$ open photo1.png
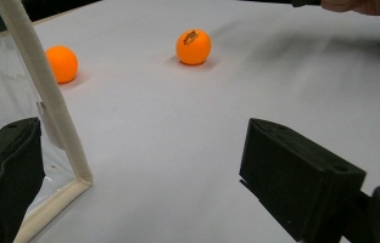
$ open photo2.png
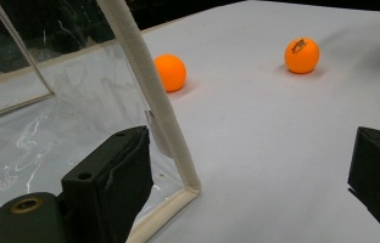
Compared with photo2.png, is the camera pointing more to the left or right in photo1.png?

right

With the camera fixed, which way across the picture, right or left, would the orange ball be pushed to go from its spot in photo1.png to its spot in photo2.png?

right

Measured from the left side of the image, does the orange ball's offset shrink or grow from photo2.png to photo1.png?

shrink

